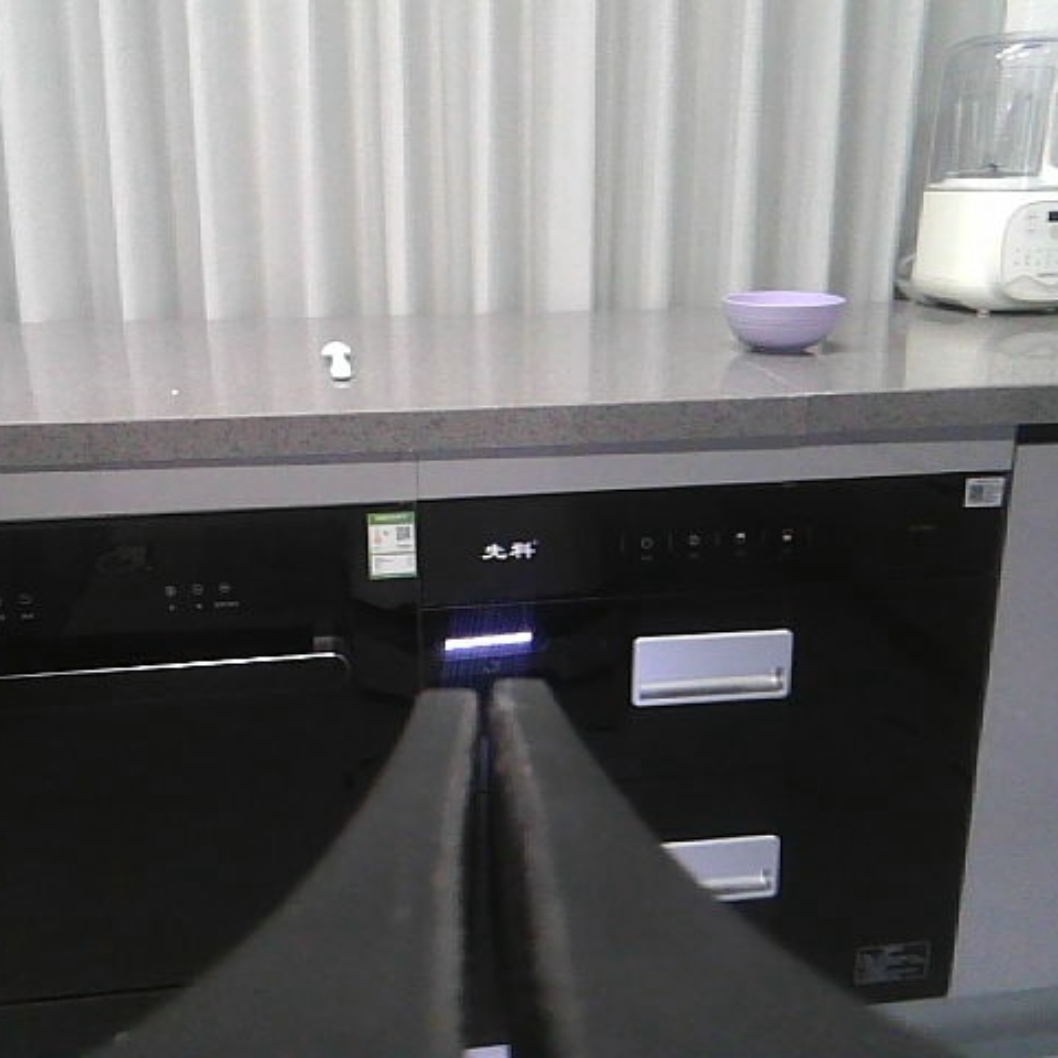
Question: In the camera's frame, with x right, y down, z forward, what is the (x, y, z) position of the white blender in millimeters?
Answer: 692, -326, 1420

